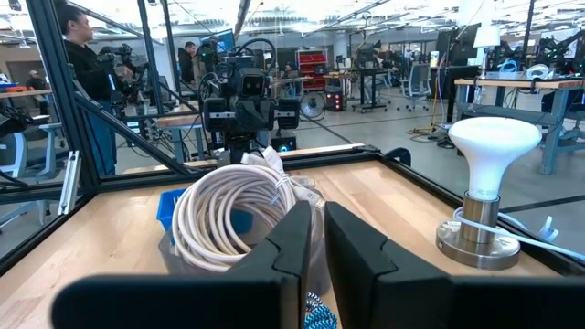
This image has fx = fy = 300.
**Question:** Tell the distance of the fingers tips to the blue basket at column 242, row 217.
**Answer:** 28.0 centimetres

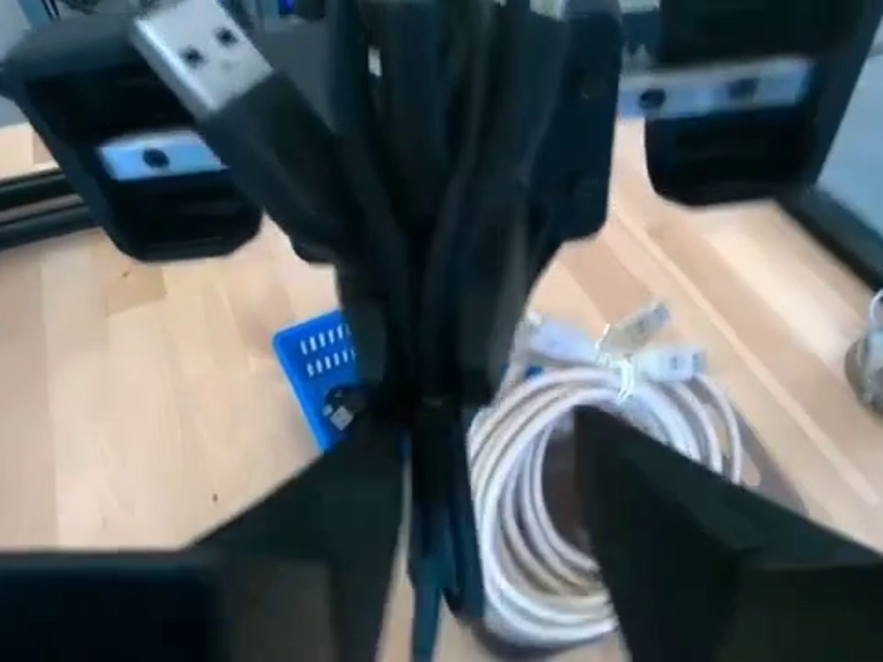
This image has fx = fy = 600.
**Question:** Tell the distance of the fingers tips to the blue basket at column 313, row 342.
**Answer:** 32.7 centimetres

